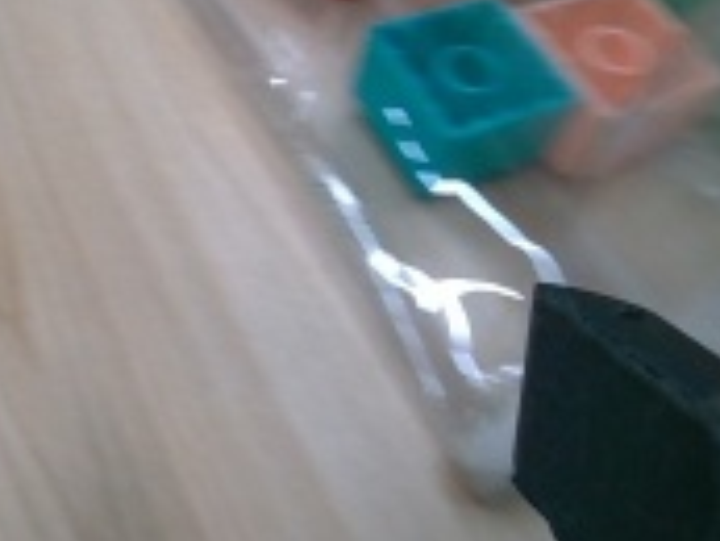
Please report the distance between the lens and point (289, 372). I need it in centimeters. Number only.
17.1
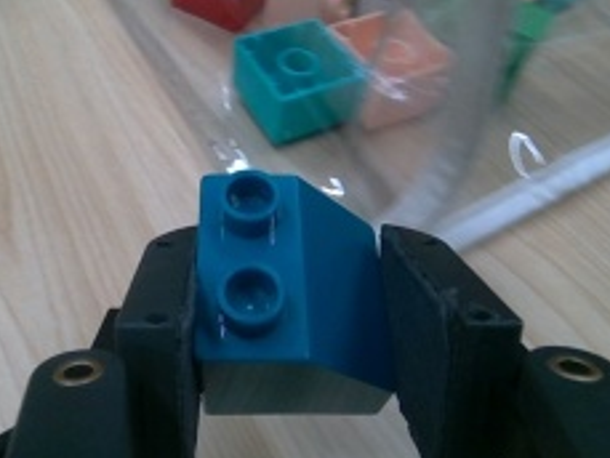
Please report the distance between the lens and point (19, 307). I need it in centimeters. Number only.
14.7
